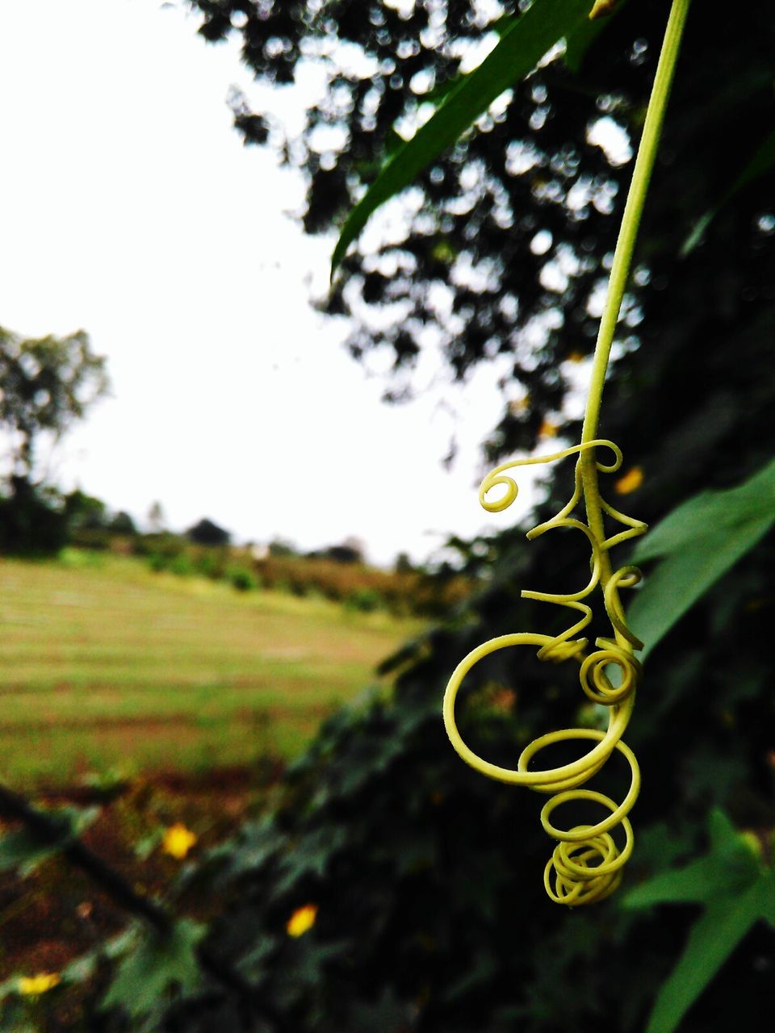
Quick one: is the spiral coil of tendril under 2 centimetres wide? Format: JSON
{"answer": false}
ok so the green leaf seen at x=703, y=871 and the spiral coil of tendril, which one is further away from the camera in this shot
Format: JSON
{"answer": "green leaf"}
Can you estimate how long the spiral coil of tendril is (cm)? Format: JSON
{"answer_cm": 8}
